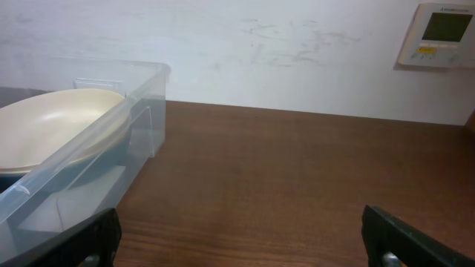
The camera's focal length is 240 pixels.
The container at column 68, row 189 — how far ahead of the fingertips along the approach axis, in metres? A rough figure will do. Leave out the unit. 0.09
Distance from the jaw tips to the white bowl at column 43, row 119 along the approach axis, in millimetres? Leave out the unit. 293
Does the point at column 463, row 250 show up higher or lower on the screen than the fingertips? lower
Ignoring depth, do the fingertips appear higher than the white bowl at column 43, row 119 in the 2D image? no
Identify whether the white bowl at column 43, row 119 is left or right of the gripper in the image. left
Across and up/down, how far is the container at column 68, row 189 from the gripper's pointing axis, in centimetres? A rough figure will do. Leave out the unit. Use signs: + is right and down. -14, 6
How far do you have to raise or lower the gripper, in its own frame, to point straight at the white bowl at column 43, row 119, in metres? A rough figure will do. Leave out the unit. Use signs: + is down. 0.07
